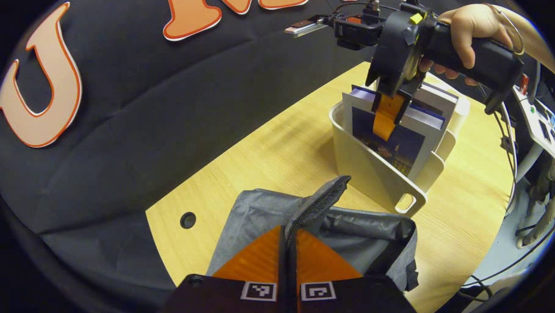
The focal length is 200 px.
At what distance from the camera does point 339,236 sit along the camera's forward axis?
1.115 ft

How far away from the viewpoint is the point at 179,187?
0.574m

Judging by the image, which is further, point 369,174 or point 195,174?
point 195,174

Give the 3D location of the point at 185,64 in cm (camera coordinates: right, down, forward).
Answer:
(-19.8, -22.1, 34.1)

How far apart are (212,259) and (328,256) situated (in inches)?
14.76

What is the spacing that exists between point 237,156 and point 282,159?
14.9 cm

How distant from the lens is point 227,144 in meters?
0.599

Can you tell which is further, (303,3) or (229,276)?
(303,3)

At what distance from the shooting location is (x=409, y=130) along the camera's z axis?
0.743 feet

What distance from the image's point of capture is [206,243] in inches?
16.94

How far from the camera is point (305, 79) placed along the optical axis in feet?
1.987

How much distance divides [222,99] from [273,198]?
1.015ft

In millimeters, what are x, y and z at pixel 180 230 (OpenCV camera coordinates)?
(-278, 240, 473)

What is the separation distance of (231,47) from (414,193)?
0.498m

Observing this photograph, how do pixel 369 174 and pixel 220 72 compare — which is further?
pixel 220 72

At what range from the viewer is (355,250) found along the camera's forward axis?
308 mm

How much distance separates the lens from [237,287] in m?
0.064

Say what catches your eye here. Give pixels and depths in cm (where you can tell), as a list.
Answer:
- schoolbag (319, 228)
- bookshelf (381, 170): 29.9 cm
- book (399, 137): 25.3 cm
